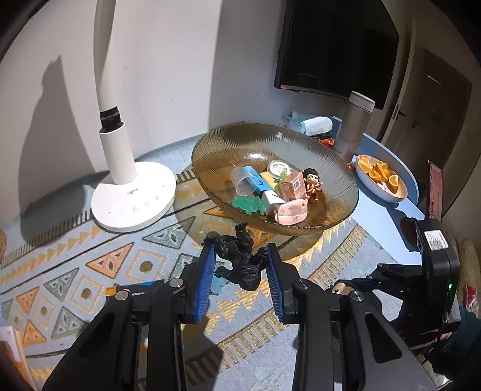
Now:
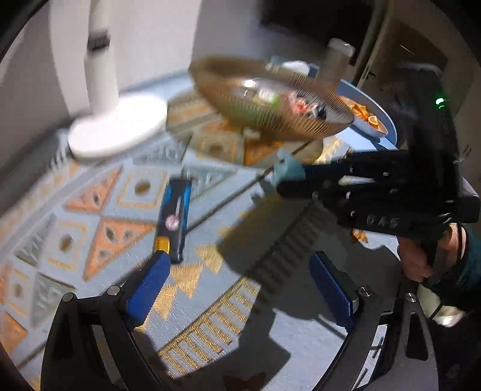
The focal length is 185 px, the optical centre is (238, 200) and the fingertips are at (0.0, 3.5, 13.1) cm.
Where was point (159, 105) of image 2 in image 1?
[169, 181]
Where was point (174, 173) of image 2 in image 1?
[172, 258]
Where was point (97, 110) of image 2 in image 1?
[116, 179]
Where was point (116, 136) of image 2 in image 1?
[129, 214]
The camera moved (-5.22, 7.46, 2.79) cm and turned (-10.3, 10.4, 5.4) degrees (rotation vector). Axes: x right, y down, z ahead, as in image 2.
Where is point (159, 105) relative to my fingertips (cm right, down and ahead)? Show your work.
Same point in image 1: (169, 181)
Lens distortion: too large to triangulate
Depth by eye ≈ 22.8 cm
Right of the camera ≈ -11.7 cm
Down from the camera ≈ -14.1 cm
Offset = (right, down, depth) - fingertips = (-11.7, -14.1, 22.8) - (0.0, 3.5, 13.1) = (-11.7, -17.6, 9.7) cm
If I closed now, would that point be between the fingertips? no
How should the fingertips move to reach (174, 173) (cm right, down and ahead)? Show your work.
Same point in image 1: (172, 258)
Lens distortion: too large to triangulate
Depth by eye ≈ 18.3 cm
Right of the camera ≈ -6.7 cm
Down from the camera ≈ -2.9 cm
Offset = (right, down, depth) - fingertips = (-6.7, -2.9, 18.3) - (0.0, 3.5, 13.1) = (-6.7, -6.4, 5.2) cm
If I closed now, would that point be between the fingertips? no
